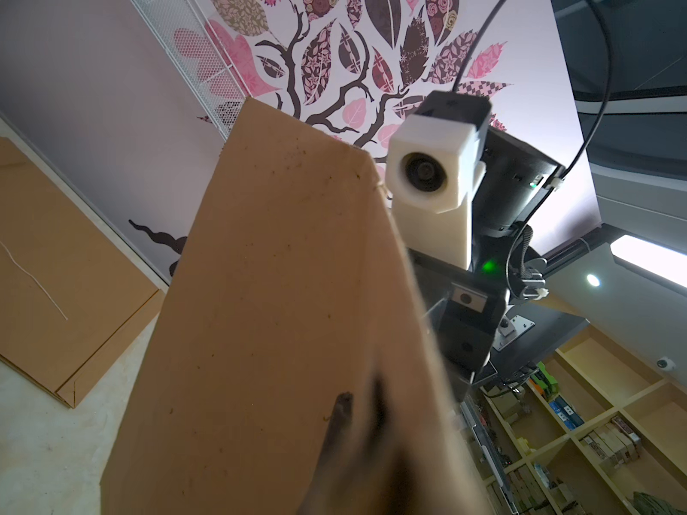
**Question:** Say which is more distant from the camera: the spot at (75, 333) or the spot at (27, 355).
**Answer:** spot at (75, 333)

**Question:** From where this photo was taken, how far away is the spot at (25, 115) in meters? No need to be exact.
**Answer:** 0.52

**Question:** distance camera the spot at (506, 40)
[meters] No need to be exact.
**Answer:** 0.54

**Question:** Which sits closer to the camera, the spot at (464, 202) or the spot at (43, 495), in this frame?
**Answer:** spot at (464, 202)

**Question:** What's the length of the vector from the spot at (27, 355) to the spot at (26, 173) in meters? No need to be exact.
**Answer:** 0.28

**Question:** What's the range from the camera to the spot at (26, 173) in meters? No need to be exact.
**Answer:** 0.46

